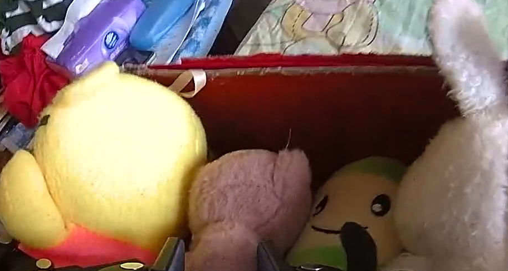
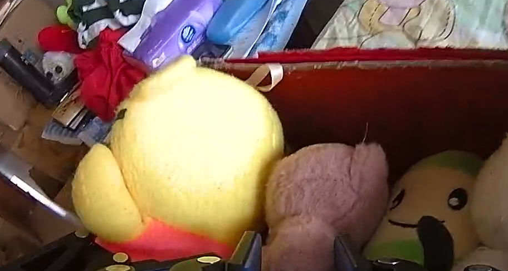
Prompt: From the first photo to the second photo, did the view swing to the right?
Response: no

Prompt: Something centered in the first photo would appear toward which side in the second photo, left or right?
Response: right

